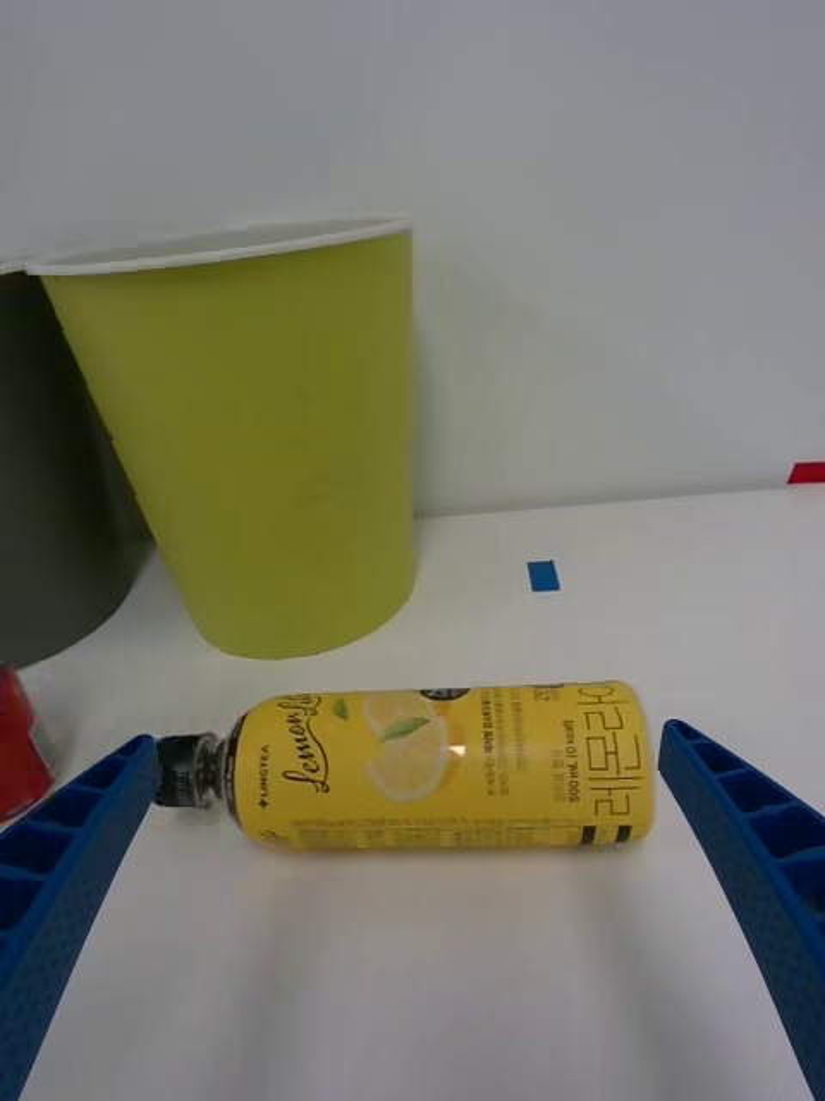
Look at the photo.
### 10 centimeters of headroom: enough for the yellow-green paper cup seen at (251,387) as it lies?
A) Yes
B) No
B

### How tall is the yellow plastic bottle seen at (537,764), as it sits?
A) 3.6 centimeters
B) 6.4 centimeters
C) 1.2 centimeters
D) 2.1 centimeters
B

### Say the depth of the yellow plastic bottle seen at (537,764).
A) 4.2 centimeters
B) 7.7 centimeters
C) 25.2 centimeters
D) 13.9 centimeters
C

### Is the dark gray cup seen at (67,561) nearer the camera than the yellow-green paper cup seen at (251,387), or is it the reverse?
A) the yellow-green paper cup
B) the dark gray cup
A

